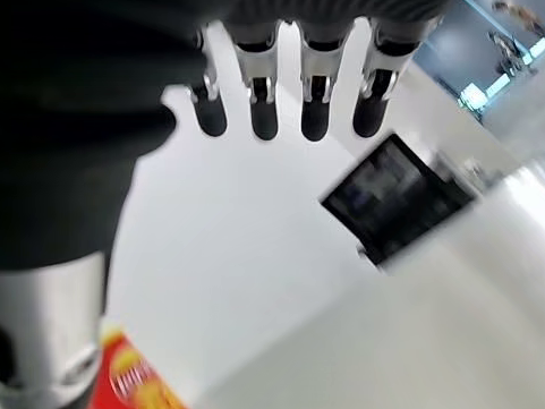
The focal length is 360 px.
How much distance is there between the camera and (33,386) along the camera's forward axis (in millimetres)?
67

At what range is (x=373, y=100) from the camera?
163mm

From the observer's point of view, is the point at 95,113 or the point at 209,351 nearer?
the point at 95,113

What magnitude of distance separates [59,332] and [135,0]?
0.057m

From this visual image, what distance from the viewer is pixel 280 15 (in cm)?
8.7

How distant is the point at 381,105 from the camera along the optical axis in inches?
6.55

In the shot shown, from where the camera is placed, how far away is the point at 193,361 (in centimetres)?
85.8

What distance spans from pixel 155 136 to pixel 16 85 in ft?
0.065

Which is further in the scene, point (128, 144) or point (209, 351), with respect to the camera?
point (209, 351)

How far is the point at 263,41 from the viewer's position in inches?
5.36

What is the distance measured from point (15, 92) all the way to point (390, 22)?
0.096m

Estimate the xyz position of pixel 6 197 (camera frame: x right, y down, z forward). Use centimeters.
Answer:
(-3.8, -0.1, 5.3)

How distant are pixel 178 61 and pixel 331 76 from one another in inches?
4.77

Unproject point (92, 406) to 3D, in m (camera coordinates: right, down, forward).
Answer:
(-0.136, 0.153, 0.278)

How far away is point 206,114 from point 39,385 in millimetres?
147

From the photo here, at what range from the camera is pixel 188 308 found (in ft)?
3.063

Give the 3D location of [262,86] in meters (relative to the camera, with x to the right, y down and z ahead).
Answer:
(-0.005, -0.058, 0.175)

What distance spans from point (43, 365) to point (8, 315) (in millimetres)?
12

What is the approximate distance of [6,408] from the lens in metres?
0.070

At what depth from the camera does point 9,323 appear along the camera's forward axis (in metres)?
0.062
